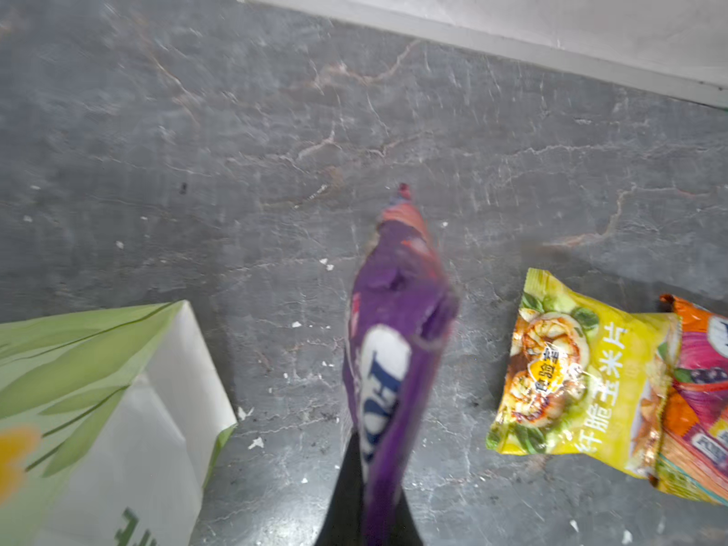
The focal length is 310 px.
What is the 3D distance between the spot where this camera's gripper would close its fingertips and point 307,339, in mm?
164

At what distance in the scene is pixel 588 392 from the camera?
211 millimetres

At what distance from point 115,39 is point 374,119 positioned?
0.755 feet

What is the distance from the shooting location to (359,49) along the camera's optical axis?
0.280 meters

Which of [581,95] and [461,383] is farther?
[581,95]

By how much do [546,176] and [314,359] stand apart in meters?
0.259

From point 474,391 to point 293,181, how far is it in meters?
0.227

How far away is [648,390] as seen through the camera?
0.696ft

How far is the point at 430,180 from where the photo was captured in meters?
0.272

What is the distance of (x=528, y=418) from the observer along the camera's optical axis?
22.4 cm

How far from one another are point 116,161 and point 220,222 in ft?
0.319

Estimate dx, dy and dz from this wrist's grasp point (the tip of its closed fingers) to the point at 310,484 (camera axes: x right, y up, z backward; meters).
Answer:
(-0.043, -0.104, -0.145)

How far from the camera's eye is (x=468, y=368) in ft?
0.842

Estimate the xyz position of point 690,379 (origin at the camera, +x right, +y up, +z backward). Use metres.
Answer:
(0.262, -0.080, -0.240)

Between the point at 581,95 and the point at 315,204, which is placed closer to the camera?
the point at 315,204

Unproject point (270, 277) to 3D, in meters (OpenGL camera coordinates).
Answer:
(-0.077, -0.004, -0.254)

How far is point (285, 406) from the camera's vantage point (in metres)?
0.245

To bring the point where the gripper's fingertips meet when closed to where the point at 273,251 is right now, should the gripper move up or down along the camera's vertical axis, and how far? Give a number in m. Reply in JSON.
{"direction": "up", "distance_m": 0.067}

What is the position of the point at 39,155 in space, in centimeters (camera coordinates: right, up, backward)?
(-26.3, 9.0, -25.4)

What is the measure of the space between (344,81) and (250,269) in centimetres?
17.7

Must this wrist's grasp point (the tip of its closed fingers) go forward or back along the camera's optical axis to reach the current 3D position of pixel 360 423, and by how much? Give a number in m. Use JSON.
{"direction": "back", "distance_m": 0.021}

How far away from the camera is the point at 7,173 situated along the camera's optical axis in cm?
25.1

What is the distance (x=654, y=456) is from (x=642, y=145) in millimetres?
260

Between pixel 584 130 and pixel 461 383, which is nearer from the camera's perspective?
pixel 461 383

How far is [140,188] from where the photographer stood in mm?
255
